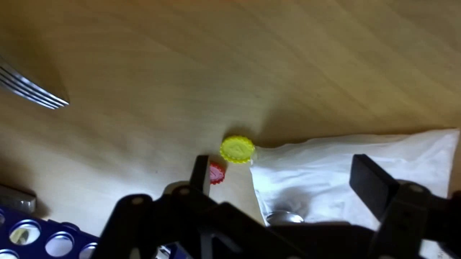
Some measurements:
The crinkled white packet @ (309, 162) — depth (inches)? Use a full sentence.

Seen from the camera, the crinkled white packet @ (309, 162) lies at a depth of 9.6 inches.

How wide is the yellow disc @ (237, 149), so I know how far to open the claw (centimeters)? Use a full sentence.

The real width of the yellow disc @ (237, 149) is roughly 3.2 centimeters.

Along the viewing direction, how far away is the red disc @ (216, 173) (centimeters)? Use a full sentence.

The range from the camera to the red disc @ (216, 173) is 27.6 centimeters.

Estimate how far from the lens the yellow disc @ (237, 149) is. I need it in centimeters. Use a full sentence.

From the viewpoint of this photo, the yellow disc @ (237, 149) is 24.5 centimeters away.

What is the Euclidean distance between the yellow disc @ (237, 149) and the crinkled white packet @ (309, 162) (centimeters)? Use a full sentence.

The distance from the yellow disc @ (237, 149) to the crinkled white packet @ (309, 162) is 6.8 centimeters.

